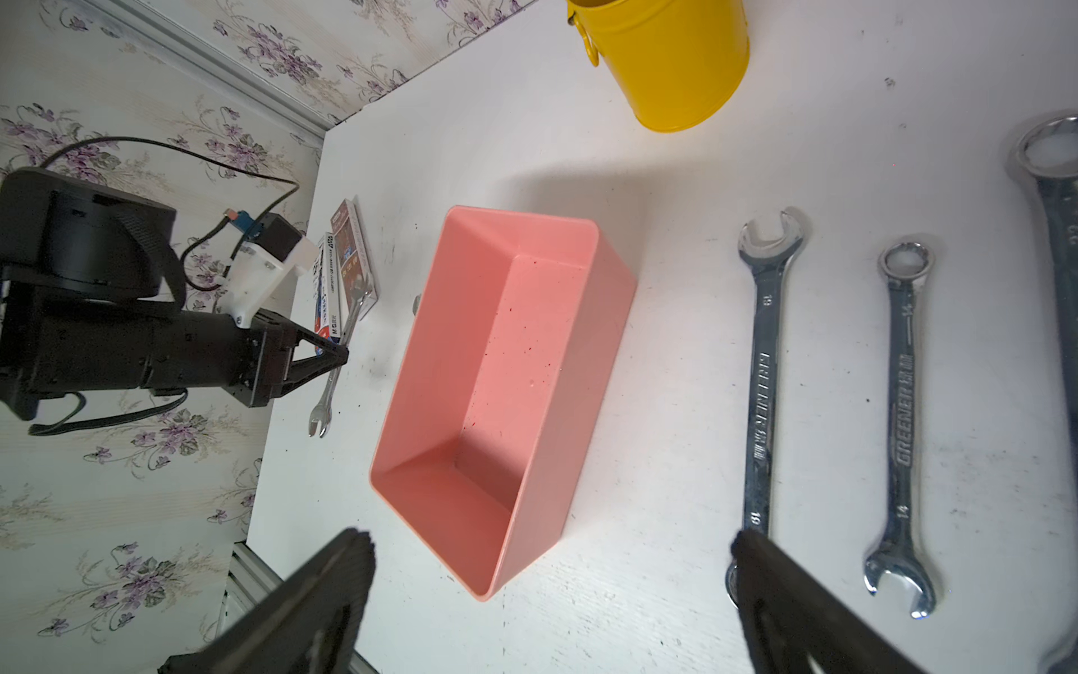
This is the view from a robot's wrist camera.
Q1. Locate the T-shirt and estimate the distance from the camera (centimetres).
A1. not visible

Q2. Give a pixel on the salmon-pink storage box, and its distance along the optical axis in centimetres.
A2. (583, 379), 26.4 cm

